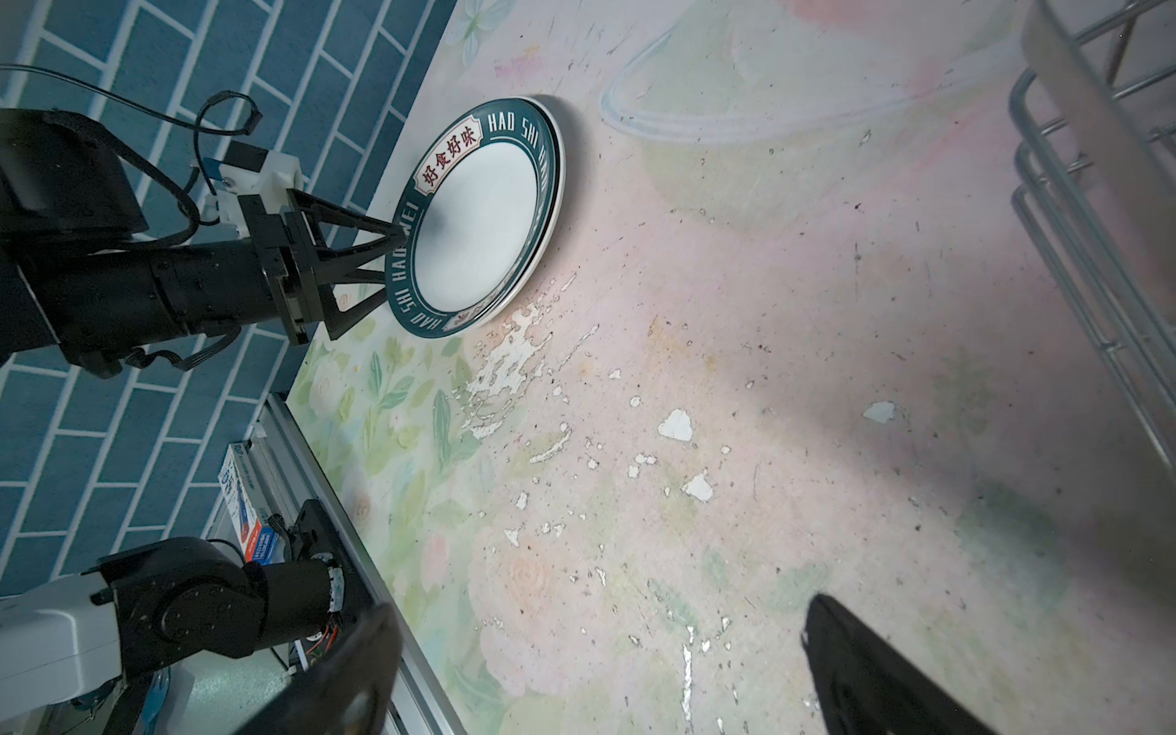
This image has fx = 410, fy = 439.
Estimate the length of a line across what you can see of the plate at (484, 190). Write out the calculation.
True span ≈ 20.6 cm
Opposite edges: (416, 334), (533, 100)
Span in the image = √((533 - 416)² + (334 - 100)²) = 262 px
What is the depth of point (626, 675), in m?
0.23
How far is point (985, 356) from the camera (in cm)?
17.6
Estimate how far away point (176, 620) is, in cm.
26.8
